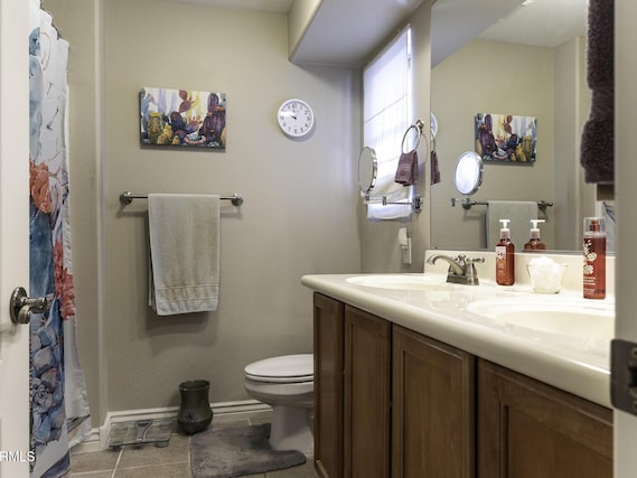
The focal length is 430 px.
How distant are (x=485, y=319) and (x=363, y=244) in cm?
191

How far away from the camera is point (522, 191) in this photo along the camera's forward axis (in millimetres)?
1443

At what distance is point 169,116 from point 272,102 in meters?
0.60

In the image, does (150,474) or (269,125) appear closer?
(150,474)

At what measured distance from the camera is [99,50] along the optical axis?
6.85 feet

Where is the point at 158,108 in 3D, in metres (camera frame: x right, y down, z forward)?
(-0.89, -0.73, 2.36)

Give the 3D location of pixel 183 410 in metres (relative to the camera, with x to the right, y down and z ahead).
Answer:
(-0.73, 0.92, 2.28)

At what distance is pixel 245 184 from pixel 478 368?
199 centimetres

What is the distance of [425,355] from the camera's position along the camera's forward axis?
3.04ft

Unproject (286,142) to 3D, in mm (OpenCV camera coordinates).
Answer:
(-198, -585, 2586)

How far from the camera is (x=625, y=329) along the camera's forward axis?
36cm

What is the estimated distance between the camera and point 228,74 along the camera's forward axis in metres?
2.50

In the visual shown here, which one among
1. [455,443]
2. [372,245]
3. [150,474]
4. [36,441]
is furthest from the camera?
[372,245]

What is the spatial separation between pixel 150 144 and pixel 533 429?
90.2 inches

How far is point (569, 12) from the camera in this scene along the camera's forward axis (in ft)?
4.14

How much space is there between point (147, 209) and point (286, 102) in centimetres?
103

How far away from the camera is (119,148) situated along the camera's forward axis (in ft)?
7.65

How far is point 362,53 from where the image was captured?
249cm

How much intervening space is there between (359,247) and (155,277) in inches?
48.7

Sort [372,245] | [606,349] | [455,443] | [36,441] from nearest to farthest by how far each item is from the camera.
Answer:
[606,349]
[455,443]
[36,441]
[372,245]

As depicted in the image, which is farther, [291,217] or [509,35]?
[291,217]

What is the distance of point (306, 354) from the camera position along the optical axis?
2.53 metres

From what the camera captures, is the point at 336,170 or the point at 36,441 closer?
the point at 36,441
